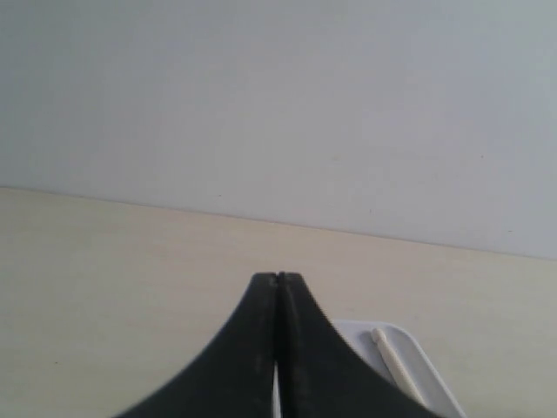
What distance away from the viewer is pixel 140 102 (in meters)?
0.607

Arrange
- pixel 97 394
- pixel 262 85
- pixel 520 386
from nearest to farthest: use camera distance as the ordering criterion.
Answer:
pixel 97 394 < pixel 520 386 < pixel 262 85

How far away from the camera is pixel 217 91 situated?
604 mm

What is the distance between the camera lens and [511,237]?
724 millimetres

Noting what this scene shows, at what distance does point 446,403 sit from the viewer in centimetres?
39.7

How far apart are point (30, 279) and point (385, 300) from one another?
0.415 metres

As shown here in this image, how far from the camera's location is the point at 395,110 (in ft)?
2.049

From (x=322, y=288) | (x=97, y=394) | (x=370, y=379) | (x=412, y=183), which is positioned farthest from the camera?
(x=412, y=183)

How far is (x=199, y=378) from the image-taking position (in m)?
0.068

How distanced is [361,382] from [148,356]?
0.372m

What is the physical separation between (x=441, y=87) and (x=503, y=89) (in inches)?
3.51

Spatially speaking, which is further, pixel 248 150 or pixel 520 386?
pixel 248 150

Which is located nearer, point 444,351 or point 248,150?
point 444,351

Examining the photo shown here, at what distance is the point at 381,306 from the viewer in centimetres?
53.2

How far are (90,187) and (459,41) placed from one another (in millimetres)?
574

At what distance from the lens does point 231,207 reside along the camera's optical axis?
68.5 centimetres

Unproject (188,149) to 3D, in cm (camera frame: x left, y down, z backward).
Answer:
(13.2, -6.0, -64.0)

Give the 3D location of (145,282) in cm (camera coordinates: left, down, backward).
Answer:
(15.1, 10.7, -49.7)

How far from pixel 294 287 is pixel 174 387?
1.74 inches

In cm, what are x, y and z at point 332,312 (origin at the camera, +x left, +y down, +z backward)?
(-6.6, 14.4, -50.5)

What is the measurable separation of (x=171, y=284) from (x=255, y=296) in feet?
1.405

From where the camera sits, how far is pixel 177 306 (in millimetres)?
466

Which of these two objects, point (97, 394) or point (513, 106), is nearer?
point (97, 394)
